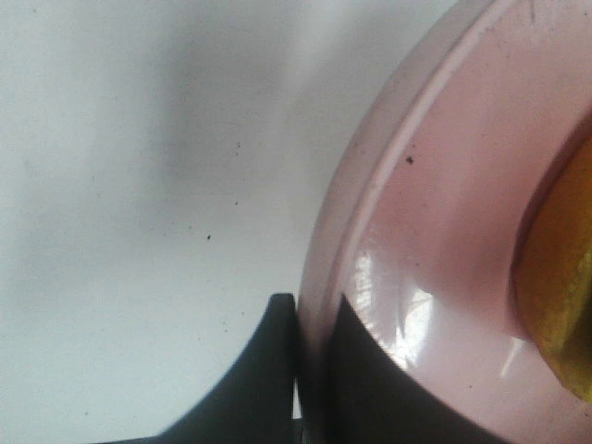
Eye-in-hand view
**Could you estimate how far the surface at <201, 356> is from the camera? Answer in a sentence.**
The distance between the camera and the surface at <201, 356> comes out to 20.3 cm.

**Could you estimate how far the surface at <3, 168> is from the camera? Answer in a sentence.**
The distance between the camera and the surface at <3, 168> comes out to 14.9 cm.

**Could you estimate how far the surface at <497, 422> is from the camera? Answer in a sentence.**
The distance between the camera and the surface at <497, 422> comes out to 14.5 cm.

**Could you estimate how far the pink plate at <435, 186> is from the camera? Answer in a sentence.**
The distance between the camera and the pink plate at <435, 186> comes out to 11.6 cm.

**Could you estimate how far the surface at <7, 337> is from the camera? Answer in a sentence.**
The distance between the camera and the surface at <7, 337> comes out to 16.4 cm.

